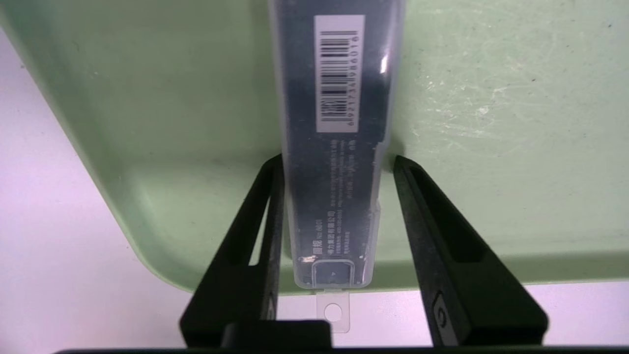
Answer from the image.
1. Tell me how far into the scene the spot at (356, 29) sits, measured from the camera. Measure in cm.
8.4 cm
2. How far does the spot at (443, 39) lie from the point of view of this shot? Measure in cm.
9.8 cm
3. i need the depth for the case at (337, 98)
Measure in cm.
9.3 cm
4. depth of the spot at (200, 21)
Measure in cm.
9.5 cm
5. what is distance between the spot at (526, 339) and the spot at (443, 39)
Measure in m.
0.083 m
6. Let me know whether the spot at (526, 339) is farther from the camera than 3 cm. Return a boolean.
true
